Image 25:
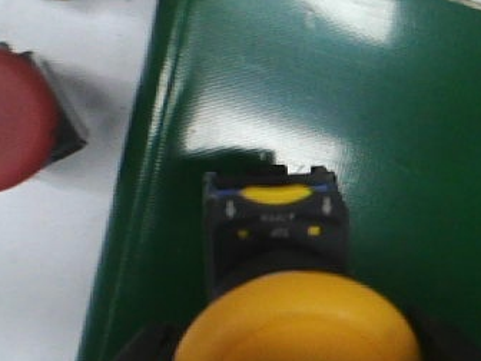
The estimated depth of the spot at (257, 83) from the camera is twenty centimetres.
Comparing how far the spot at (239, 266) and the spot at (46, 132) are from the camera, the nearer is the spot at (239, 266).
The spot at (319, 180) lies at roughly fourteen centimetres from the camera.
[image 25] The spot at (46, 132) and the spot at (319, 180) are nine centimetres apart.
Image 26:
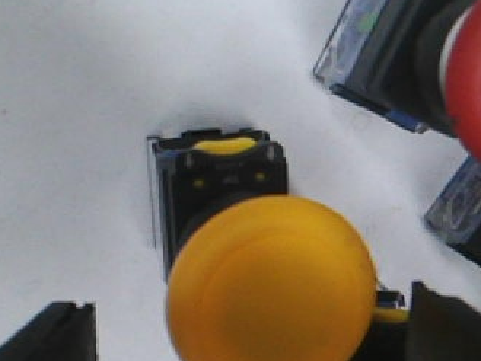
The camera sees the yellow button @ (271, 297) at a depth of thirteen centimetres.
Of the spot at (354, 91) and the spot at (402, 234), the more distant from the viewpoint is the spot at (402, 234).
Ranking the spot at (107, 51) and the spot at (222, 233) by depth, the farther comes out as the spot at (107, 51).
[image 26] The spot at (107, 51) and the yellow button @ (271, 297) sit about nine centimetres from each other.
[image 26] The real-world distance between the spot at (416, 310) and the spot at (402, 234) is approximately ten centimetres.
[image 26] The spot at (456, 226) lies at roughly twenty centimetres from the camera.
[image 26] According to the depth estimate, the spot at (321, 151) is twenty centimetres from the camera.
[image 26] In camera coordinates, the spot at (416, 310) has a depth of twelve centimetres.
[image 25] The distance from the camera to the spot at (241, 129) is twenty centimetres.
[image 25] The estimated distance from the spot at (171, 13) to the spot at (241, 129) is four centimetres.
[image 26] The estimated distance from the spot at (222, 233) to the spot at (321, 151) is nine centimetres.
